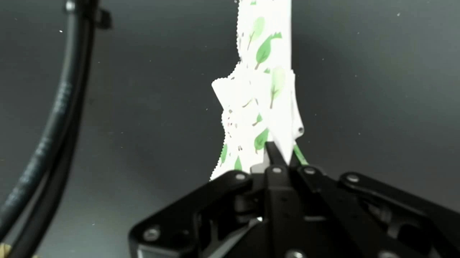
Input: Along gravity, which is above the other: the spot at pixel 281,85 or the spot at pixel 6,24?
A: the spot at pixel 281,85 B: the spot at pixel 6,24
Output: A
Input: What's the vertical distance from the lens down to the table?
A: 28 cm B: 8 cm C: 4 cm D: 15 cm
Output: A
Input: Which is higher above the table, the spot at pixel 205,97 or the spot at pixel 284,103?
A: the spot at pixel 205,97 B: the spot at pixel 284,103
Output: B
